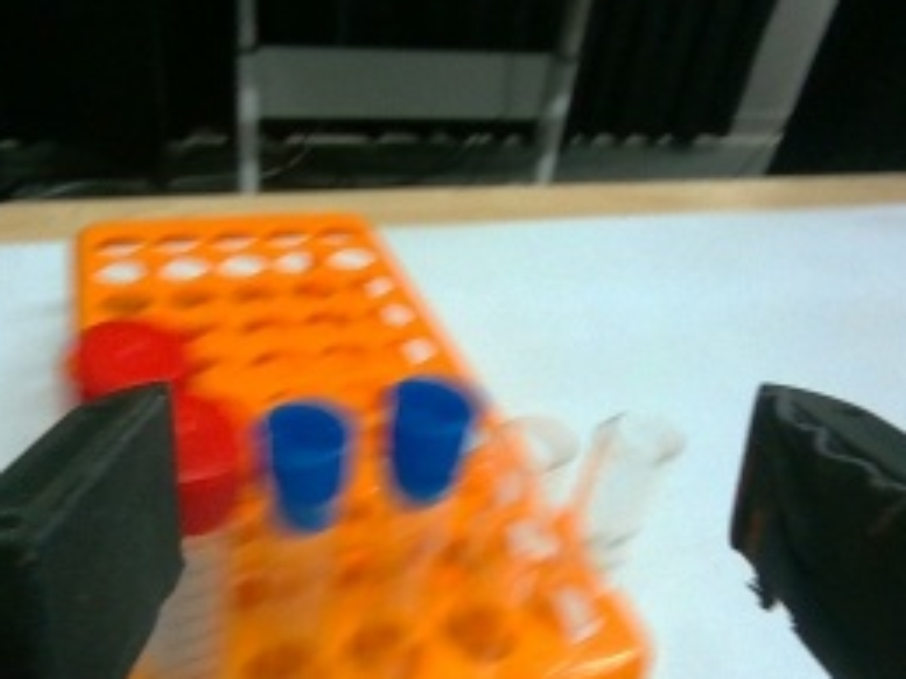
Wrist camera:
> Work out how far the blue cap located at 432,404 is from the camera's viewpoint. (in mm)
133
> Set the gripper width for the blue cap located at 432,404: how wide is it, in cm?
1.2
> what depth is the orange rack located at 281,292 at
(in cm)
29.0
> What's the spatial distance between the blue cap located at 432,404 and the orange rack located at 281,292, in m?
0.170
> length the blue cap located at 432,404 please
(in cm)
2.2
